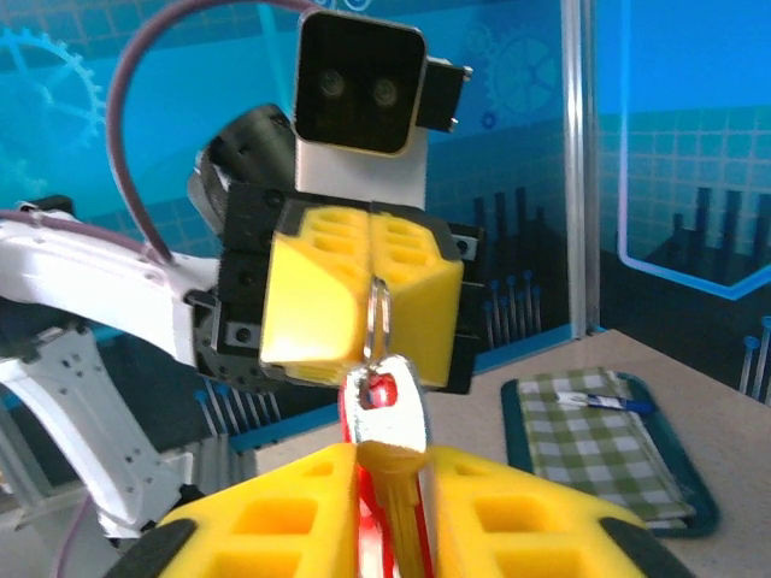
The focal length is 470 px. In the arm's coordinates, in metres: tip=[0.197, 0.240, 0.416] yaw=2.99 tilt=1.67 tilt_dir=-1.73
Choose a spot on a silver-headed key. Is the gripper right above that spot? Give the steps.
Silver-headed key: at (390, 403)
Going straight down, the gripper lands at: (394, 468)
Offset right in the image ~ 0.001 m
Offset up in the image ~ 0.001 m
Image right, in the arm's axes = (cos(yaw), sin(yaw)) = (cos(2.99), sin(2.99)) = (-0.989, 0.151)
Image up, in the arm's axes = (-sin(yaw), cos(yaw)) = (-0.151, -0.989)
Move = offset right * image right + offset up * image up = 0.001 * (-0.989, 0.151) + 0.001 * (-0.151, -0.989) = (-0.001, -0.001) m
Target = tip + move = (0.197, 0.240) + (-0.001, -0.001) = (0.196, 0.239) m
Distance to move = sqrt((-0.001)**2 + (-0.001)**2) = 0.001 m
Lined up (within 0.02 m)? 0.001 < 0.02, so yes
